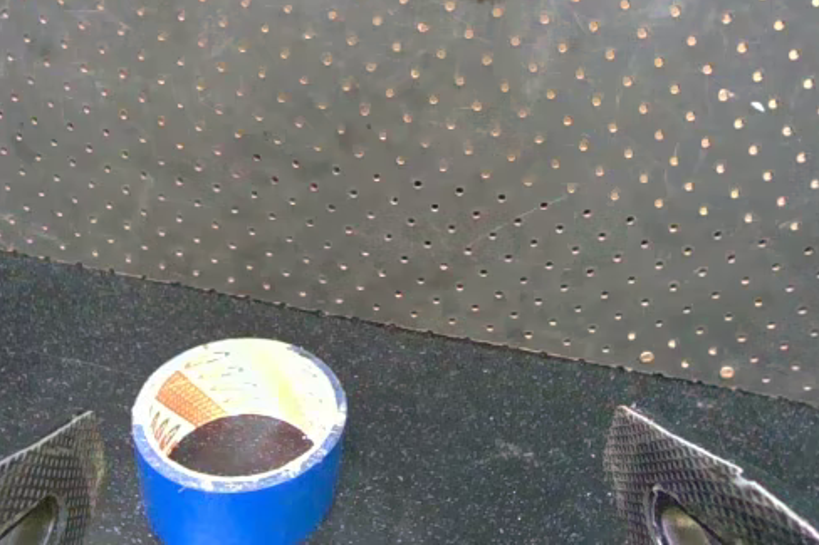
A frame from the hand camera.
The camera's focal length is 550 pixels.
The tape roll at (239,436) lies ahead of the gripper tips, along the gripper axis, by 13 centimetres.
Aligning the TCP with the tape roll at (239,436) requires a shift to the left.
